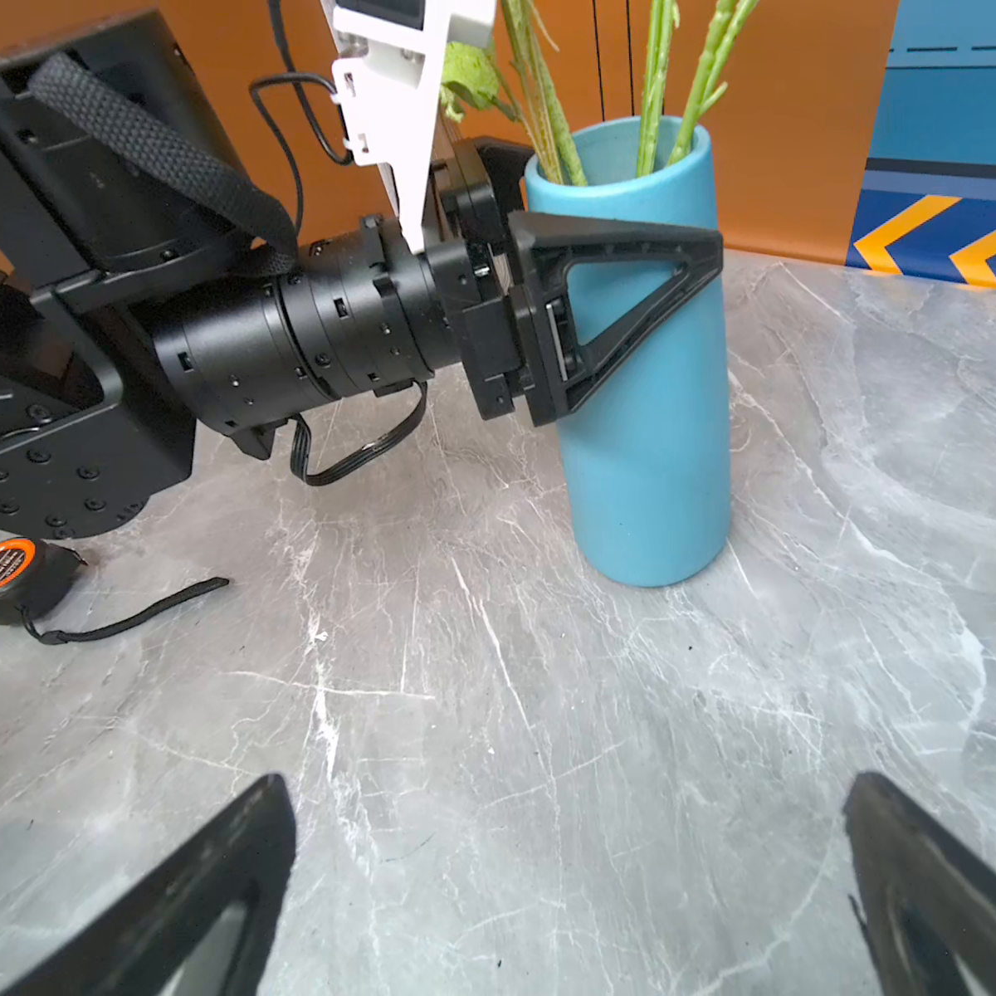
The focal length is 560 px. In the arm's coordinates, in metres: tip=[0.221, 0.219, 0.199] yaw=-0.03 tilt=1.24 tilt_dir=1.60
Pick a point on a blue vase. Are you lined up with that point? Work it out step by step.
Blue vase: at (652, 482)
Where the gripper would land if lowered straight down: (641, 953)
Error right in the image ≈ 0.027 m
Error up in the image ≈ 0.164 m
Image right, in the arm's axes = (cos(yaw), sin(yaw)) = (cos(-0.03), sin(-0.03)) = (1.000, -0.030)
Image up, in the arm's axes = (-sin(yaw), cos(yaw)) = (0.030, 1.000)
Move = error right × image right + error up × image up = 0.027 × (1.000, -0.030) + 0.164 × (0.030, 1.000) = (0.032, 0.163) m
Goal = tip + move = (0.221, 0.219) + (0.032, 0.163) = (0.253, 0.382) m
Length of the move = √(0.032² + 0.163²) = 0.166 m
Lined up (within 0.02 m)? 0.166 ≥ 0.02, so no
